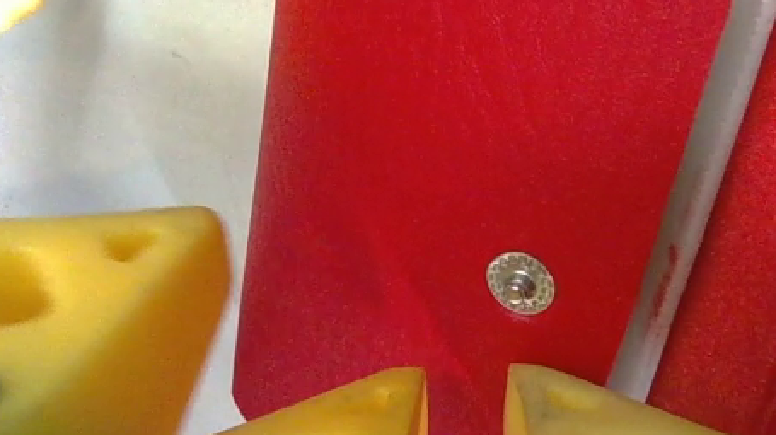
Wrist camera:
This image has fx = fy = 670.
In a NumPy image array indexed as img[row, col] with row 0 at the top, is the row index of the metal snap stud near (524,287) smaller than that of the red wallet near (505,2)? no
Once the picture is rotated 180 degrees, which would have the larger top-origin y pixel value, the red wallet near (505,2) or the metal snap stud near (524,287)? the red wallet
